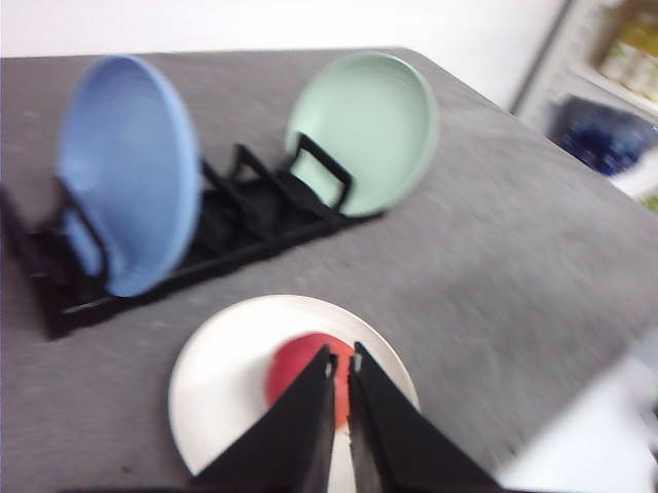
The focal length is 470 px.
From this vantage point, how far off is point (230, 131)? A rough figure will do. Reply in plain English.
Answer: Around 678 mm.
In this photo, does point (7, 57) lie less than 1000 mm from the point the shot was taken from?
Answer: Yes.
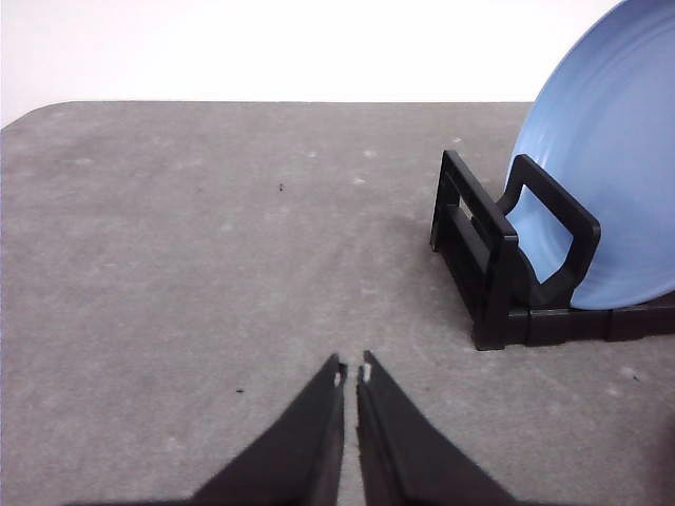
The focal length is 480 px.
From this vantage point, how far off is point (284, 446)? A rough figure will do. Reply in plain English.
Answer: Around 81 mm.
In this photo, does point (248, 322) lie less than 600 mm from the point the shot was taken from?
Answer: Yes.
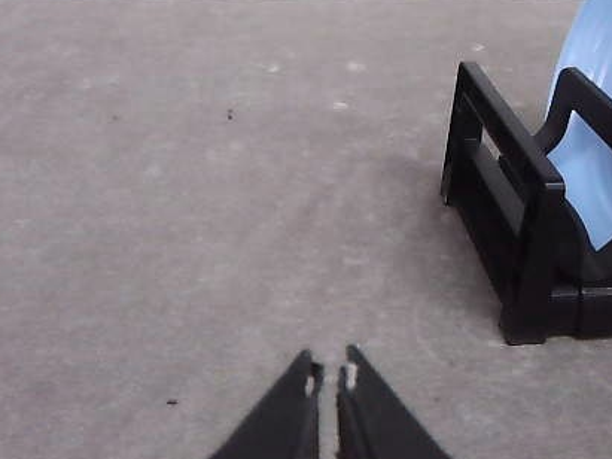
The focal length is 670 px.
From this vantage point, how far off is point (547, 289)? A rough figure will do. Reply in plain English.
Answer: Around 272 mm.
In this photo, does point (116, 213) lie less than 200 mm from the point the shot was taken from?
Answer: No.
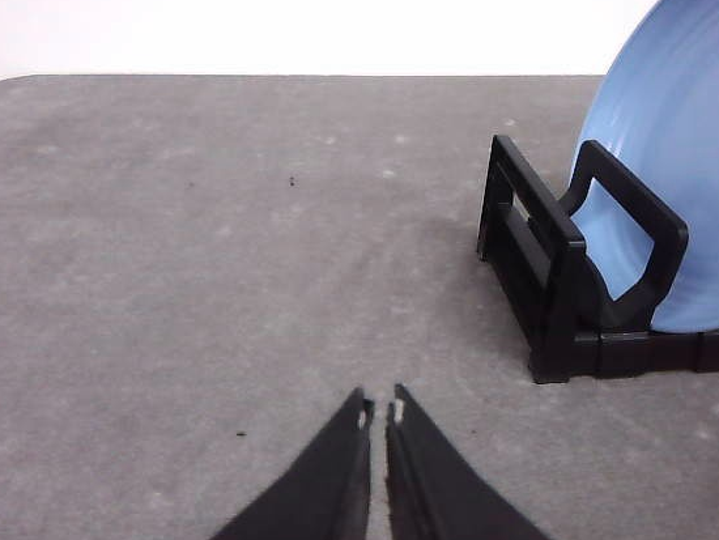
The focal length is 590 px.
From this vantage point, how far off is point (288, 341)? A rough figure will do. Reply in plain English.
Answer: Around 310 mm.
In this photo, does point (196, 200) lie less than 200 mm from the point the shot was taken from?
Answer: No.
